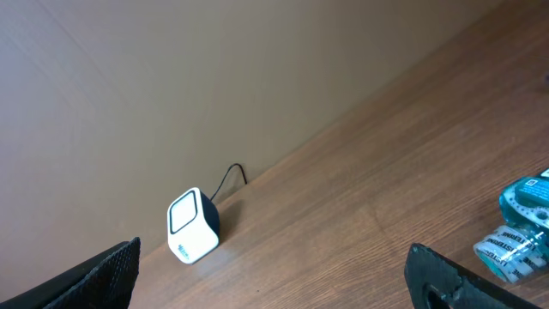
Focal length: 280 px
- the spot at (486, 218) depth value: 0.25 m
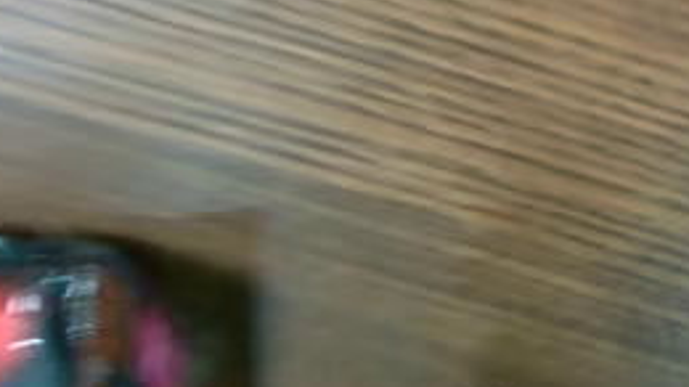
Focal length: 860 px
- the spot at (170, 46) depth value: 0.14 m
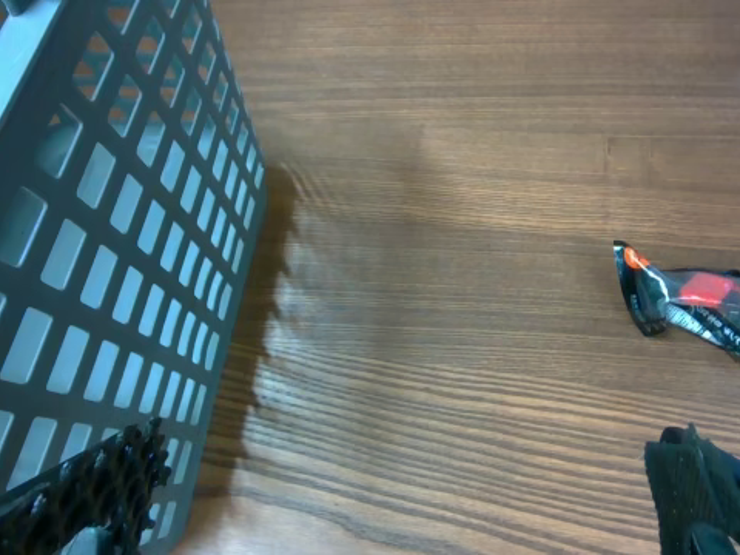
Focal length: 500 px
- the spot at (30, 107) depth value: 0.17 m
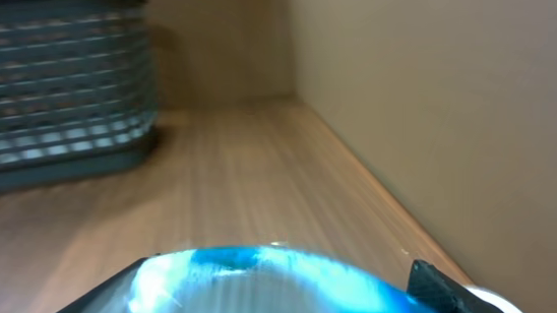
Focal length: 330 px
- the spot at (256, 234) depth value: 0.37 m
